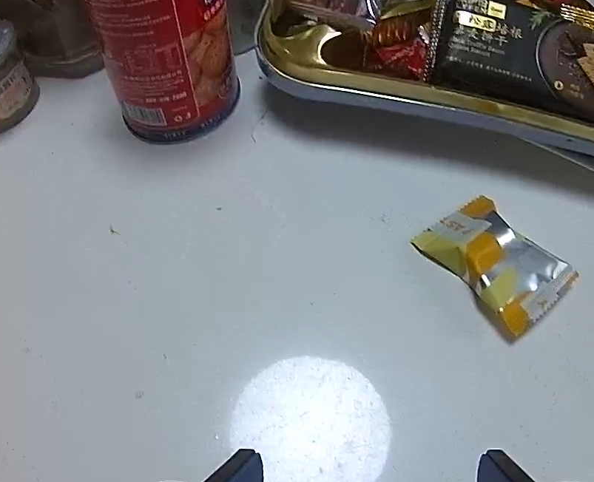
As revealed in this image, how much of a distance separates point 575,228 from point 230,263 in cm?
19.1

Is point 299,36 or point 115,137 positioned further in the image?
point 115,137

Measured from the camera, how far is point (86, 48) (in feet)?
1.12

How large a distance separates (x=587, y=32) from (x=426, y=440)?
226 mm

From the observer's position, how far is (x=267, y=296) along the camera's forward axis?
0.27m

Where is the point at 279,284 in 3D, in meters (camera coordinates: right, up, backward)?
(-0.009, -0.022, -0.273)

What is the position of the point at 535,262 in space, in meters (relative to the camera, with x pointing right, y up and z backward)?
(0.117, -0.008, -0.255)

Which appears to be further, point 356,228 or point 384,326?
point 356,228

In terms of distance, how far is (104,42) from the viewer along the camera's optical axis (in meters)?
0.26

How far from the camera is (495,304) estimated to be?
0.818 feet

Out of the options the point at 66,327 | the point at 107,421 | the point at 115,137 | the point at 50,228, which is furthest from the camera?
the point at 115,137

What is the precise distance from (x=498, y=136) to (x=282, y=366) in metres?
0.19

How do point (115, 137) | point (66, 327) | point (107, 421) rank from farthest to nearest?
point (115, 137), point (66, 327), point (107, 421)

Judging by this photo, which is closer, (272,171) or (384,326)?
(384,326)

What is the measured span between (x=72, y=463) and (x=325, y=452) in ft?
0.40

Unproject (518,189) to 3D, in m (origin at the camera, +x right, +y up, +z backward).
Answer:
(0.125, 0.032, -0.297)

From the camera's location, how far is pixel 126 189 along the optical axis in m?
0.30

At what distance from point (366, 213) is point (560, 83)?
0.402ft

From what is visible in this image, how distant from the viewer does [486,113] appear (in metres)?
0.27

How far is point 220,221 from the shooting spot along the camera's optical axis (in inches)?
11.50

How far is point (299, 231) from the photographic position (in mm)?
287

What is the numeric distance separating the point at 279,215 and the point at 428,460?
0.475 feet

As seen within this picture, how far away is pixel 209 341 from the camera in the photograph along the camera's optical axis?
0.26 m
